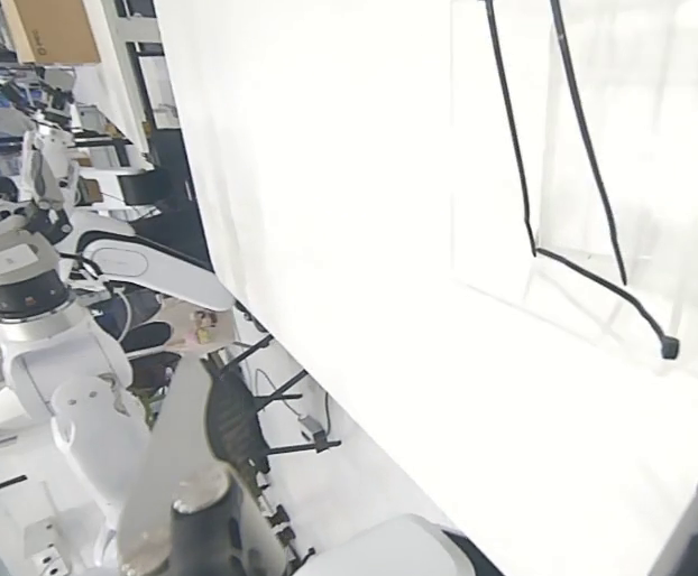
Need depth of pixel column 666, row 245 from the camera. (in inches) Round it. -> The depth is 6 in.
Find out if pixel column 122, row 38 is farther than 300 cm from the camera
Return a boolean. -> false
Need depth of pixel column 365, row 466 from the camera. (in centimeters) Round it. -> Maybe 273 cm.
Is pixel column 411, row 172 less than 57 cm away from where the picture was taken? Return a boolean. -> true
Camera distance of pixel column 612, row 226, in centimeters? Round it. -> It's 16 cm away.
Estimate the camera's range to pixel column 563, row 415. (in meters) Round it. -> Roughly 0.20 m from the viewpoint.
